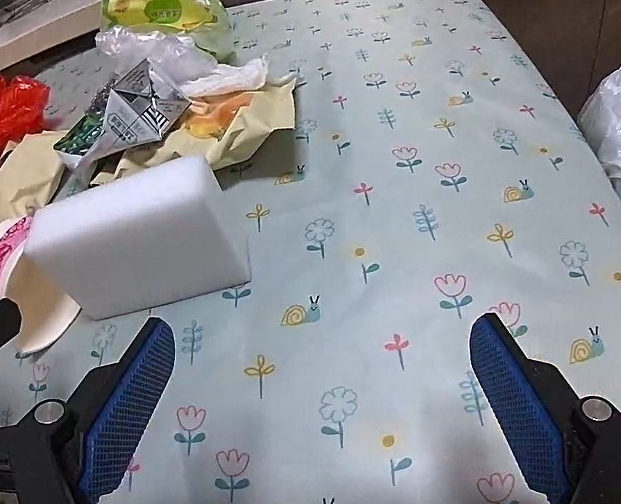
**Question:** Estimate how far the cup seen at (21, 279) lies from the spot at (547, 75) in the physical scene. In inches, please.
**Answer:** 28.6

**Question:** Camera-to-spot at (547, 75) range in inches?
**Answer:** 22.7

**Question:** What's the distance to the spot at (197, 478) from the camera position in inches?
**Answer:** 6.6

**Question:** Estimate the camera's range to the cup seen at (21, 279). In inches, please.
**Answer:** 8.6

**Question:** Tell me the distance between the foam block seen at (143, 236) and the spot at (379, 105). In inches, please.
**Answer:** 7.6

